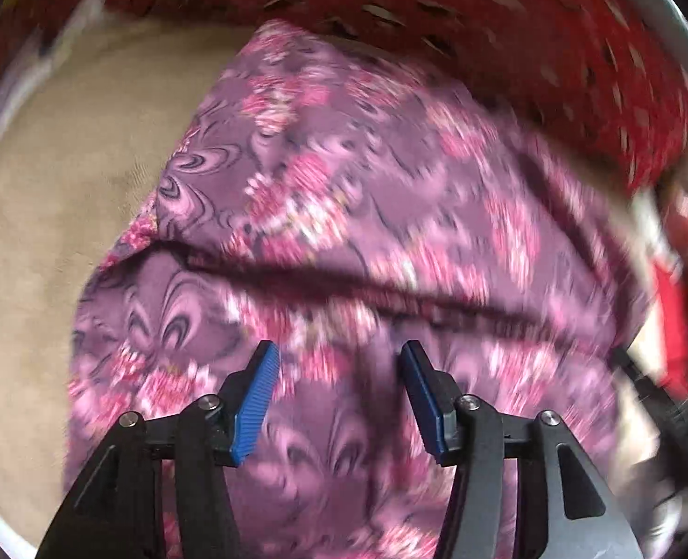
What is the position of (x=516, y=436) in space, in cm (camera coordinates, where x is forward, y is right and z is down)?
(6.2, 4.9, 4.5)

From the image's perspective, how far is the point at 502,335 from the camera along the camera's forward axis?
0.125m

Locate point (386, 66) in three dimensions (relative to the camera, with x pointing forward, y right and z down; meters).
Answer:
(0.172, 0.031, -0.161)

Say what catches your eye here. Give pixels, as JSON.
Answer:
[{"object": "beige round cushion", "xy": [65, 210]}, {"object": "red patterned blanket", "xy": [494, 28]}]

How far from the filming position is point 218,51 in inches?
7.52

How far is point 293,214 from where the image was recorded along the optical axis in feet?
0.351

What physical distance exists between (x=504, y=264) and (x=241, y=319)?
0.126m

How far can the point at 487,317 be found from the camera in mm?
121

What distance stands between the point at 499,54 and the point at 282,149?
29.2 centimetres

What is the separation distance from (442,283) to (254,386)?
0.264ft

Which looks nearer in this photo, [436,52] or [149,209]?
[149,209]

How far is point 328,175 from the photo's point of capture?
11.7 cm

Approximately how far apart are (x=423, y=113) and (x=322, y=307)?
13.8 centimetres

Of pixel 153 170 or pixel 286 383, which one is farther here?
pixel 153 170

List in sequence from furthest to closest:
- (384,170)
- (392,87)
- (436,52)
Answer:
1. (436,52)
2. (392,87)
3. (384,170)

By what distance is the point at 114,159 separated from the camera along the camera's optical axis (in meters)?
0.139

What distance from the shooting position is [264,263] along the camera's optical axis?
10.2 cm

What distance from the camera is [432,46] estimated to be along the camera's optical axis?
0.227m
